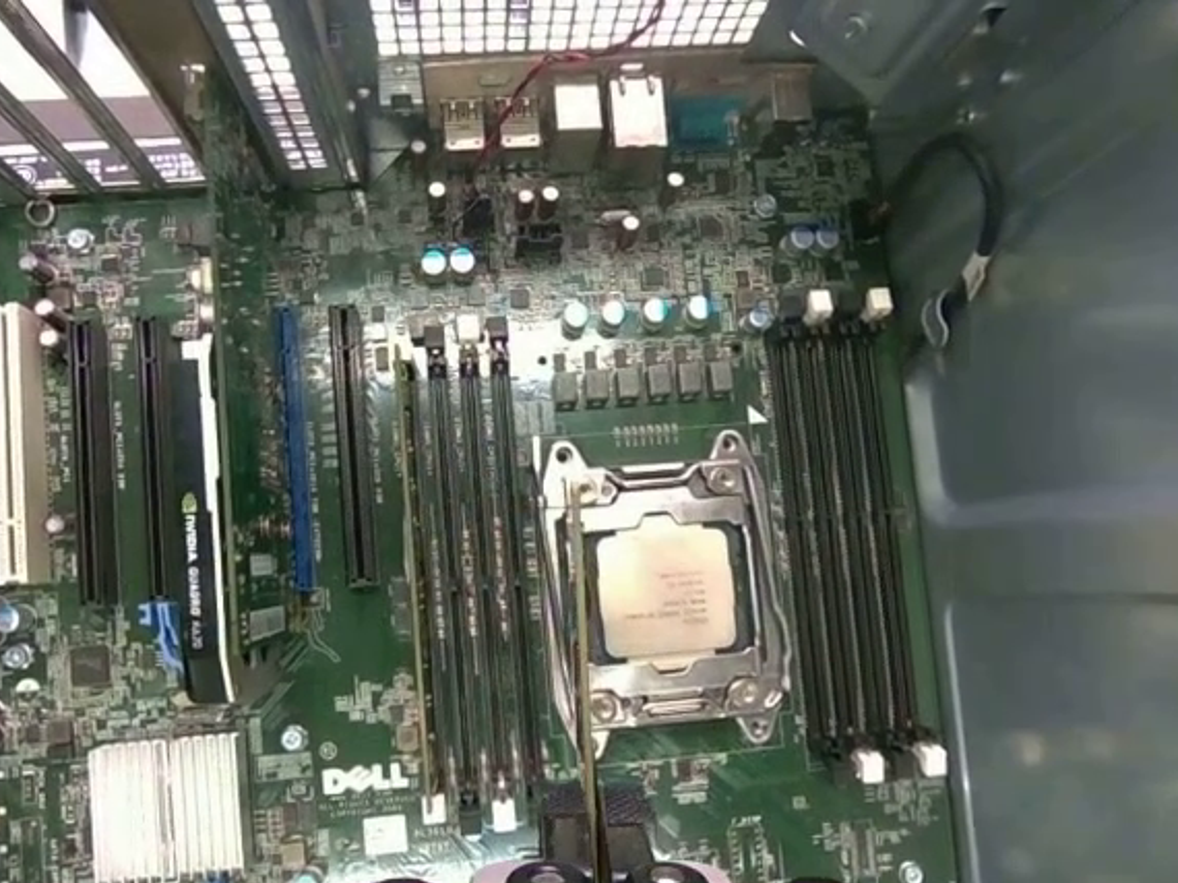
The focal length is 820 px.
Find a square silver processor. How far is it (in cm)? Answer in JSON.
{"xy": [689, 642], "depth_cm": 26.2}
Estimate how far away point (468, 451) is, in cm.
26.7
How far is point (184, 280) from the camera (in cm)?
26.7
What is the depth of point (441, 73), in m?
0.246
